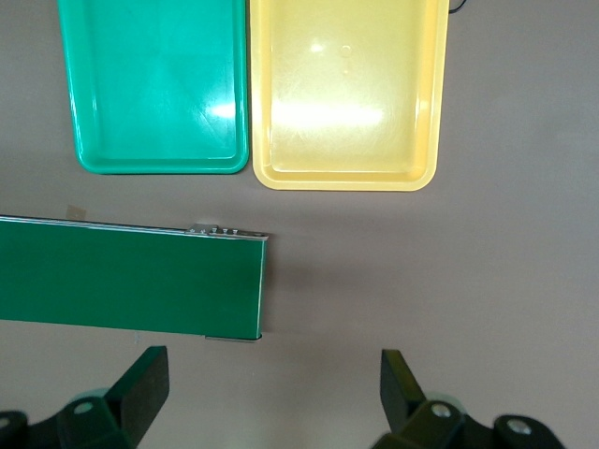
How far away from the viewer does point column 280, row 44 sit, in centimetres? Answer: Maybe 51.5 centimetres.
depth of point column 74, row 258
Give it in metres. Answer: Depth: 0.506 metres.
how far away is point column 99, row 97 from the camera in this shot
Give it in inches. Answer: 21.0 inches or so.
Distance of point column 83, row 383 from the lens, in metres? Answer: Roughly 0.627 metres from the viewpoint.
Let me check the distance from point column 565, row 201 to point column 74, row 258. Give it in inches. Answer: My estimate is 29.0 inches.
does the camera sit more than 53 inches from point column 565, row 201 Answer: Nope
